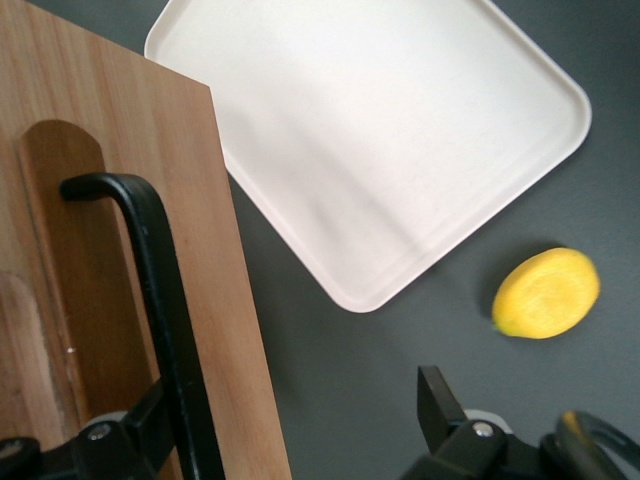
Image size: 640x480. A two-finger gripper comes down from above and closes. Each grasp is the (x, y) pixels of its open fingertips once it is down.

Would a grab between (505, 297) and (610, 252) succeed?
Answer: No

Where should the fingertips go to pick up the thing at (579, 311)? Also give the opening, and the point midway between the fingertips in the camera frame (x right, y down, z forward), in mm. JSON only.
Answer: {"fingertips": [[504, 252], [574, 330]], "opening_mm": 84, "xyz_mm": [177, 42, 316]}

